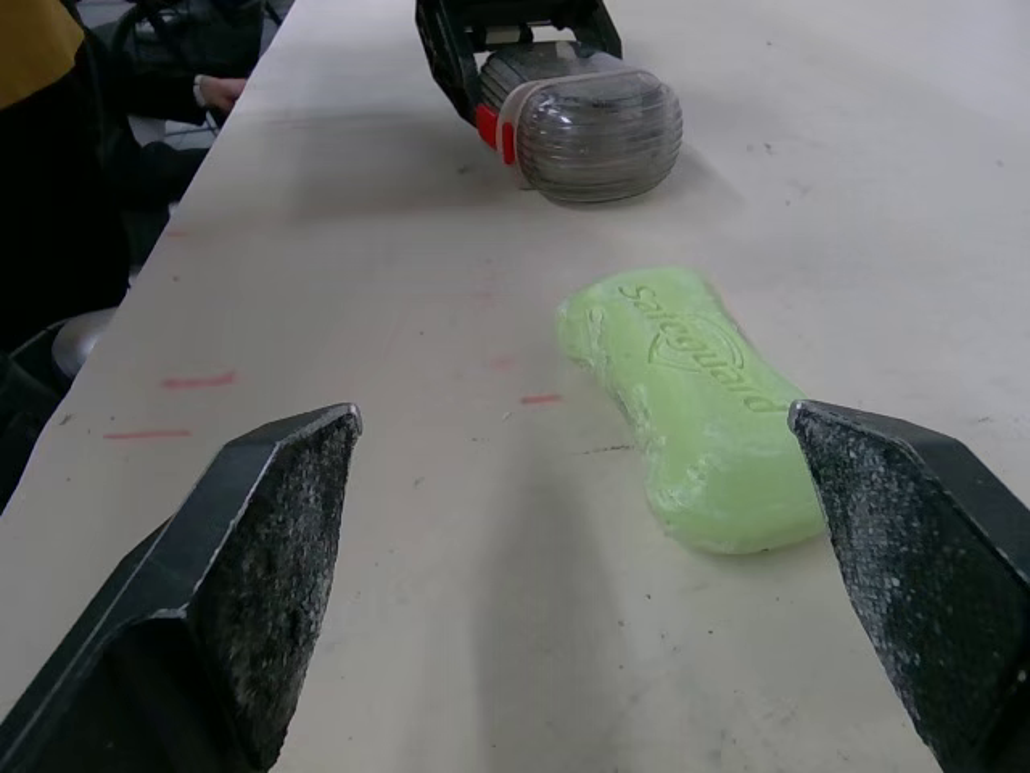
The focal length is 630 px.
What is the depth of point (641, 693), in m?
0.12
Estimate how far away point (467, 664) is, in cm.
11.9
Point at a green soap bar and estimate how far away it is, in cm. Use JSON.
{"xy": [702, 401], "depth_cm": 14.5}
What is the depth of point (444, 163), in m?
0.29
